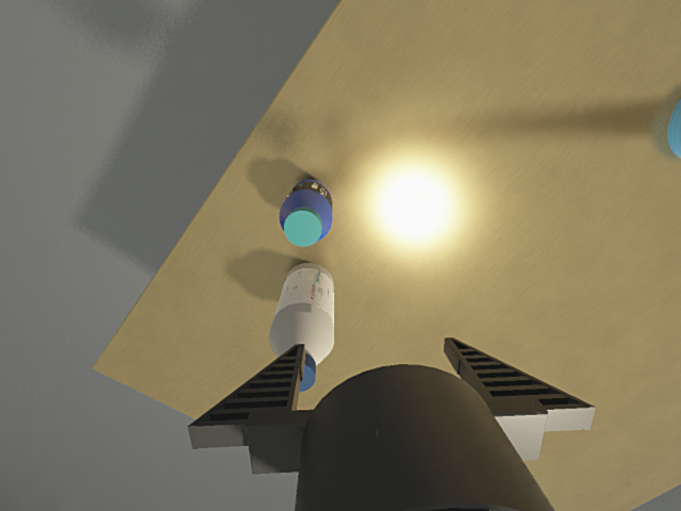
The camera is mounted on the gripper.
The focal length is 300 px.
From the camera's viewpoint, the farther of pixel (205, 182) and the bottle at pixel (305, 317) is pixel (205, 182).
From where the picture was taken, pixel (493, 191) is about 33.6 cm away.
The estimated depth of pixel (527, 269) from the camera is 37.5 cm.
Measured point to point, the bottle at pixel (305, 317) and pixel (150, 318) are 24.9 cm apart.
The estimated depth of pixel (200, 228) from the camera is 34.3 cm.
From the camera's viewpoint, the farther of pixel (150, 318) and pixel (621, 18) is pixel (150, 318).
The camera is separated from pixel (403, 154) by 31.8 cm.
